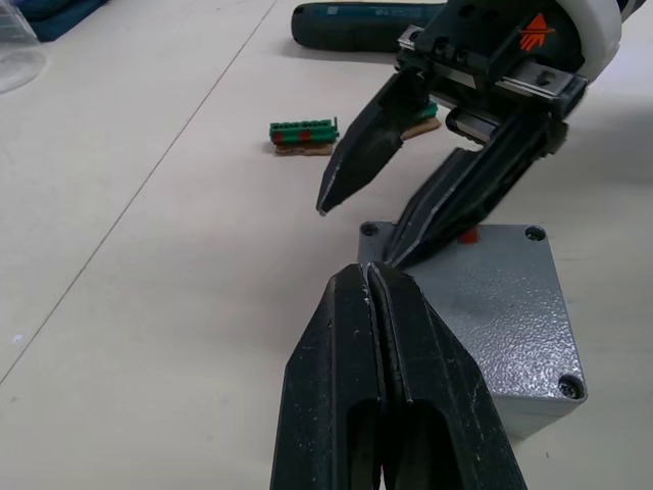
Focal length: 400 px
Based on this photo, what's the distance between the small green circuit board at (304, 133) and the surface at (449, 104), in inches? Format: JSON
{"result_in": 5.0}

How far are the surface at (62, 240) and the surface at (300, 31) from each other, in inches? Format: JSON
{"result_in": 10.1}

Is the surface at (300, 31) or is the small green circuit board at (304, 133) the farther one from the camera? Format: JSON
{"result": "surface at (300, 31)"}

The surface at (99, 267) farther than the surface at (455, 96) by, in inches? Format: JSON
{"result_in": 3.4}

